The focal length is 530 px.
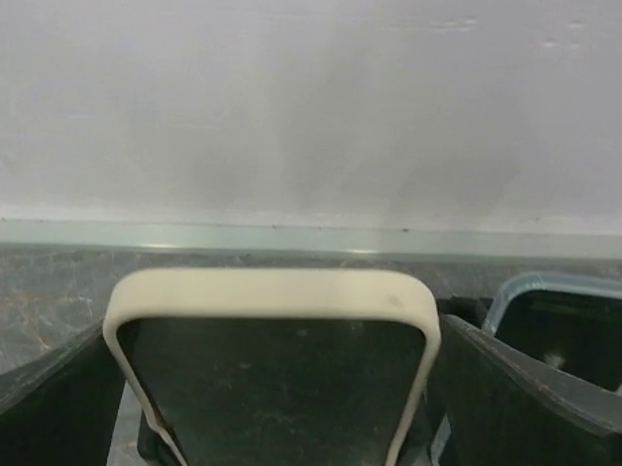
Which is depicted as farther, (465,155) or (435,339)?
(465,155)

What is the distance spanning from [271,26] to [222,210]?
0.180 meters

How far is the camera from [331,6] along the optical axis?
0.268 metres

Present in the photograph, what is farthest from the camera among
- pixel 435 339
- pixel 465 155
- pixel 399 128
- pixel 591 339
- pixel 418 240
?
pixel 418 240

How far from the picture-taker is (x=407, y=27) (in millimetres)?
279

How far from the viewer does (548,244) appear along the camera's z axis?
439 millimetres

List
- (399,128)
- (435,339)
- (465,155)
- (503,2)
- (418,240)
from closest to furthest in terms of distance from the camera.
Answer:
1. (435,339)
2. (503,2)
3. (399,128)
4. (465,155)
5. (418,240)

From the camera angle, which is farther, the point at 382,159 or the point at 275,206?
the point at 275,206

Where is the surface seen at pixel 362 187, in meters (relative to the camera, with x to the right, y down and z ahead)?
(0.038, -0.033, 0.397)

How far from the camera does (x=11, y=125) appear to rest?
338 millimetres

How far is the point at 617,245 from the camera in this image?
441mm

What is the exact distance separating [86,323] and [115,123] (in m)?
0.147

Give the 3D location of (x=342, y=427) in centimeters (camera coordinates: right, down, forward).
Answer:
(0.9, 5.5, 14.8)

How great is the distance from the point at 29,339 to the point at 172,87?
0.211m

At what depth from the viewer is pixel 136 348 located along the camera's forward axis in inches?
4.81

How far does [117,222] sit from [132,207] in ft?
0.060

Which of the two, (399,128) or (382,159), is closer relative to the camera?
(399,128)

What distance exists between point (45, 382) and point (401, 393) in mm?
83

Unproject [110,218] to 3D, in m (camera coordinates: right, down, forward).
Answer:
(-0.162, -0.011, 0.422)

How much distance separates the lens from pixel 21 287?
0.388 meters

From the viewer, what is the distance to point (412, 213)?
425mm

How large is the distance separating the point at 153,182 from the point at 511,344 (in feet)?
0.885

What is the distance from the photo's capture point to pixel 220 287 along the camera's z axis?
115mm
